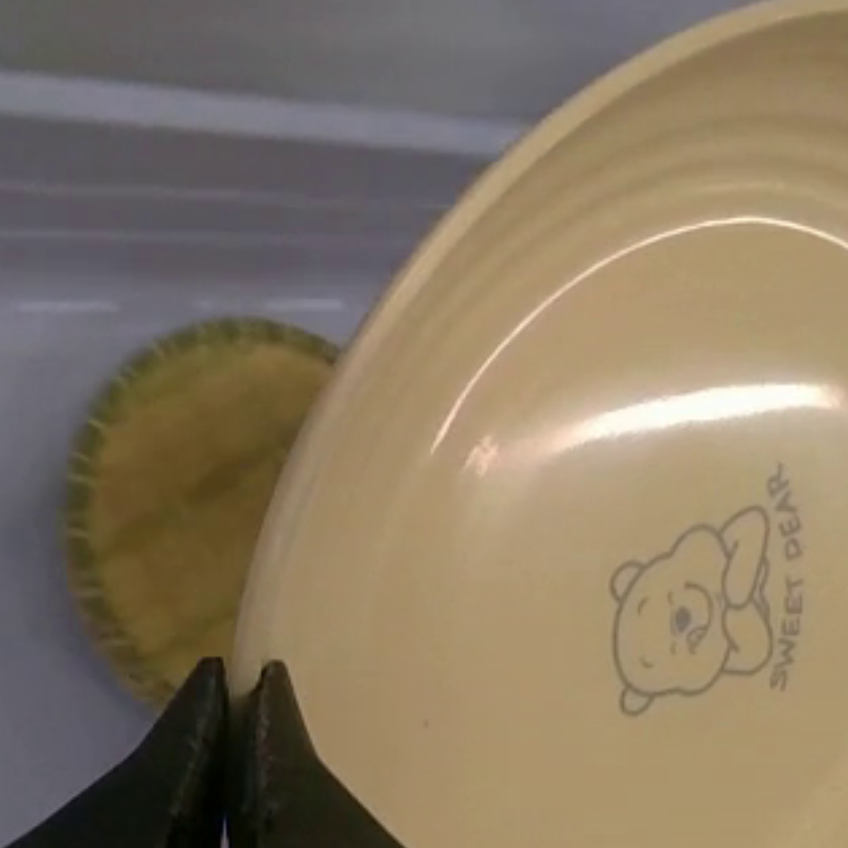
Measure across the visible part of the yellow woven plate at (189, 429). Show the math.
Real span: about 15.7 cm
Edges: (110, 661), (234, 319)
Apparent span = sqrt((234 - 110)^2 + (661 - 319)^2) = 364 px
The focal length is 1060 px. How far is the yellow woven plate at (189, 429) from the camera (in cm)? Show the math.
Depth = focal length * real span / apparent span = 1060 * 15.7 / 364 = 45.7 cm
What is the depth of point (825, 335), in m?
0.178
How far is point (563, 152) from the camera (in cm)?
13.5
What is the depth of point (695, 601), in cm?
18.5
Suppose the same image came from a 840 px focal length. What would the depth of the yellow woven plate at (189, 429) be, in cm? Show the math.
Depth = focal length * real span / apparent span = 840 * 15.7 / 364 = 36.2 cm
